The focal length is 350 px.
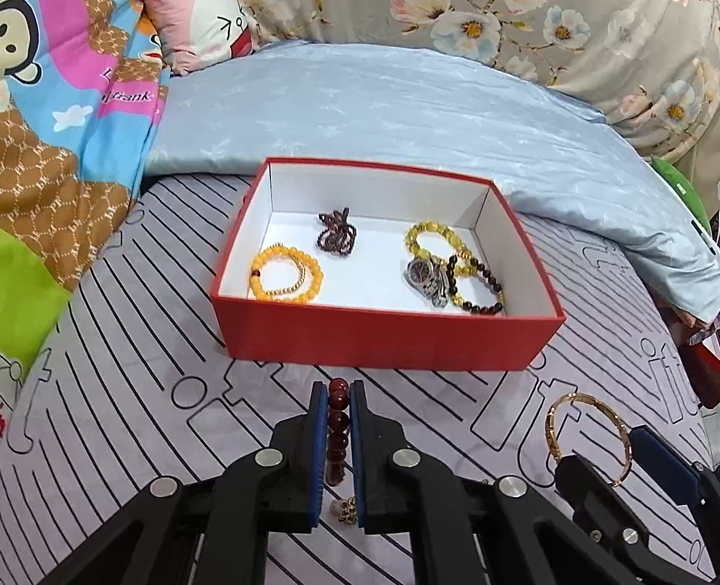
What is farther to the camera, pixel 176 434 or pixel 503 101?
pixel 503 101

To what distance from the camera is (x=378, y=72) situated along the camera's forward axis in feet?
2.30

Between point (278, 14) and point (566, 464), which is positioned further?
point (278, 14)

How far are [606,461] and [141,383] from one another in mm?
356

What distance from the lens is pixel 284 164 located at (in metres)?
0.31

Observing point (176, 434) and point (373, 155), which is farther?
point (373, 155)

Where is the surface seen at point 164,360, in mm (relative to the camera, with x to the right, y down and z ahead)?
(-140, 49, 216)

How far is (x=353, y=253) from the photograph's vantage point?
0.31 m

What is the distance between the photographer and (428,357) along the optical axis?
0.23 m

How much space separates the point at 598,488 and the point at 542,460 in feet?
0.42

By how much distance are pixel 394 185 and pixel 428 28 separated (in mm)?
886

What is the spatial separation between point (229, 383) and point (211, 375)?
0.01 meters

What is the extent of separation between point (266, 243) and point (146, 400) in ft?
0.58

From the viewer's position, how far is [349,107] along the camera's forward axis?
0.49m

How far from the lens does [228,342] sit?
0.695 ft

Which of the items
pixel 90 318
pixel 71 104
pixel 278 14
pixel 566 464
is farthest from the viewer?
pixel 278 14

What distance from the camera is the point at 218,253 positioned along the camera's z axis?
29.4cm

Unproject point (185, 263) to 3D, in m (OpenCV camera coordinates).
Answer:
(-0.155, -0.027, 0.280)

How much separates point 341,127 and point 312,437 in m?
0.43

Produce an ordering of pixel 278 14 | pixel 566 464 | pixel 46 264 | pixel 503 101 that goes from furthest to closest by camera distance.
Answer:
1. pixel 278 14
2. pixel 503 101
3. pixel 46 264
4. pixel 566 464

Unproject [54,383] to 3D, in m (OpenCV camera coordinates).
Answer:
(-0.234, 0.069, 0.181)

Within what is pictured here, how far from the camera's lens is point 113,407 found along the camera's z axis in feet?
0.60

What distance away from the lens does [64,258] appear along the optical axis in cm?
28.6
